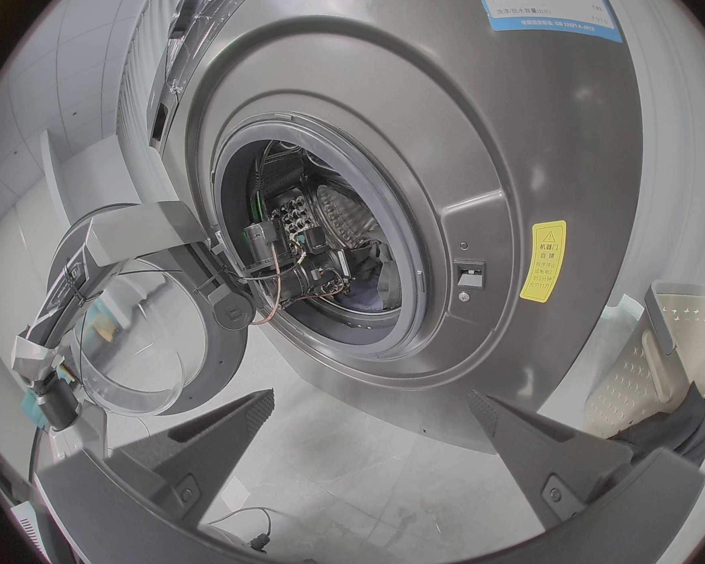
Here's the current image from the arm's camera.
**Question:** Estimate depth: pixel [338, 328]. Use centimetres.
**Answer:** approximately 35.9 centimeters

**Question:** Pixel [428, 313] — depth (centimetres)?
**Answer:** approximately 18.0 centimeters

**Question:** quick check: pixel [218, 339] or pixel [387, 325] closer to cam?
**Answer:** pixel [387, 325]

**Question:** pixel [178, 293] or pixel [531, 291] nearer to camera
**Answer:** pixel [531, 291]

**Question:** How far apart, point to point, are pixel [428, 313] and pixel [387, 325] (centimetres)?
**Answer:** approximately 13.2 centimeters

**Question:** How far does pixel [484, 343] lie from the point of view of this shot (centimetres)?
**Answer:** approximately 15.7 centimeters

